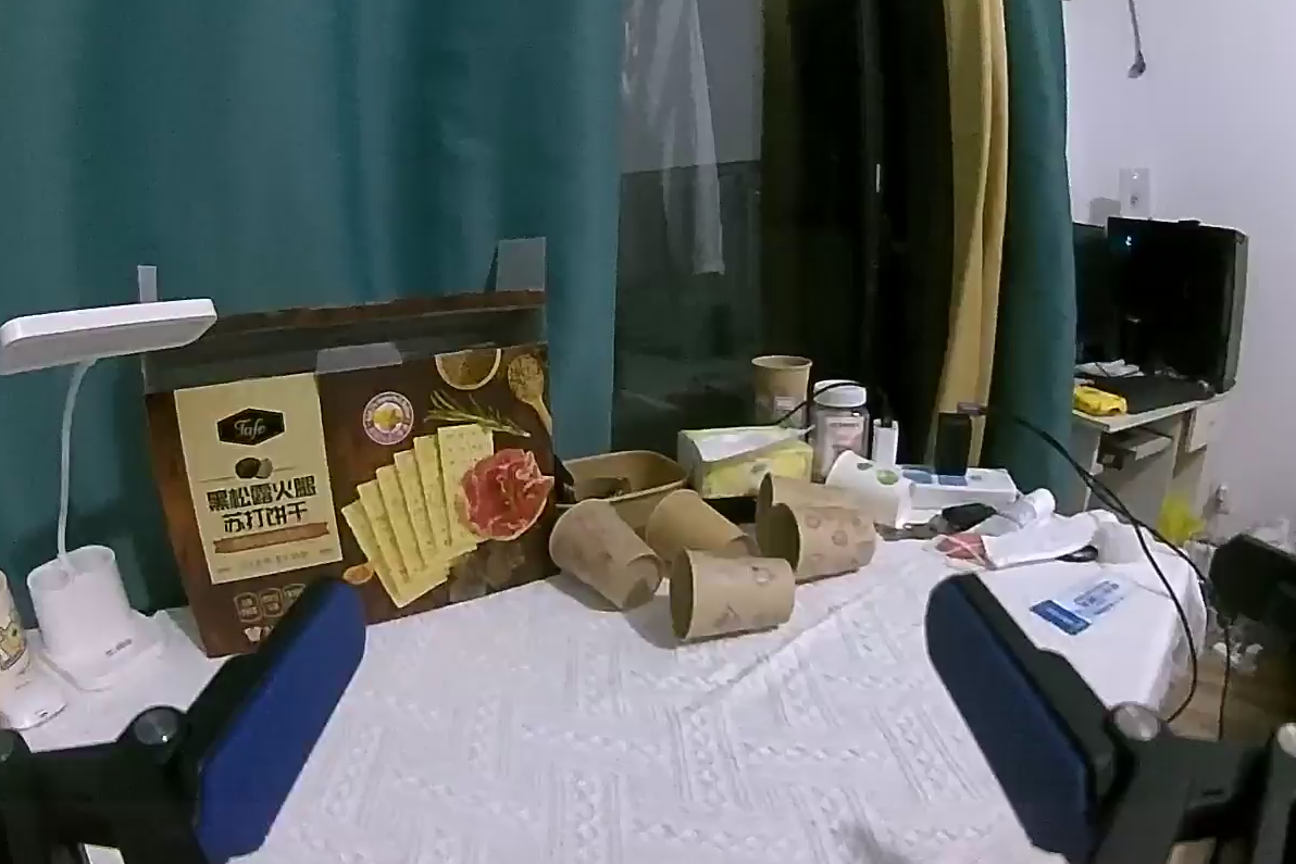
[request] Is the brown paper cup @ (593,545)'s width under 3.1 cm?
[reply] no
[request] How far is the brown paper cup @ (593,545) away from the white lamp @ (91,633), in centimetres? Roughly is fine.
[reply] 44 cm
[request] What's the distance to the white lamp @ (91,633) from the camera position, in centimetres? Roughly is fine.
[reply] 36 cm
